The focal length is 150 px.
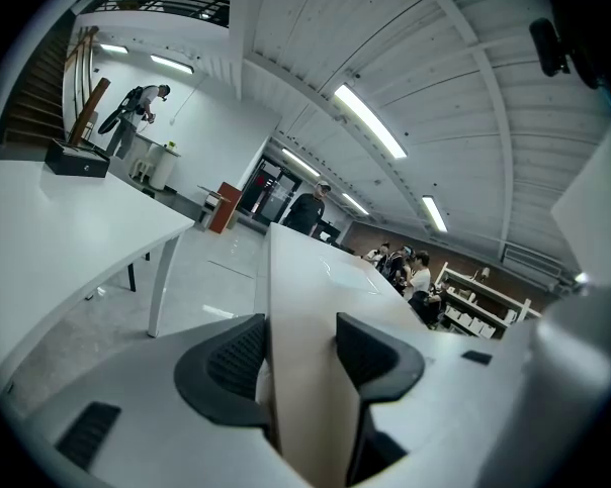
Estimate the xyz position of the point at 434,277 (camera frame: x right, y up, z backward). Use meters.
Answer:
(3.832, -1.007, -3.739)

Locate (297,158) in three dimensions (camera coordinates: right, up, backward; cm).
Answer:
(-20.5, 242.2, -394.1)

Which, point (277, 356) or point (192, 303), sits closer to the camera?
point (277, 356)

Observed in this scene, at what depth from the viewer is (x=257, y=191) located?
4810 millimetres

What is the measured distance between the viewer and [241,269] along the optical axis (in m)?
2.252

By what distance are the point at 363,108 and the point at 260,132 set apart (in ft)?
8.410

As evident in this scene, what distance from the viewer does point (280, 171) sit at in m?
4.812

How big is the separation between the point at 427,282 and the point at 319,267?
9.761ft

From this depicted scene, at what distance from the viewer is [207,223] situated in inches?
107.83

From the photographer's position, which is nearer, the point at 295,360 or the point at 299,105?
the point at 295,360

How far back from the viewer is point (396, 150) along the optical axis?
1.776 metres

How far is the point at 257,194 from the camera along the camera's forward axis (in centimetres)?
483.5

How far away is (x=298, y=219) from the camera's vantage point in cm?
232.5

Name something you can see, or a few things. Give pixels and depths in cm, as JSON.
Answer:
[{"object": "cardboard", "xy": [304, 314], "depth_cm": 10.7}]

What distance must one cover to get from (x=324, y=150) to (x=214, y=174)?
279.3 cm

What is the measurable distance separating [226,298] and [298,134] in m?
4.089

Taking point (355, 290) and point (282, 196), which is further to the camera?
point (282, 196)

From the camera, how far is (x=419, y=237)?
4493mm
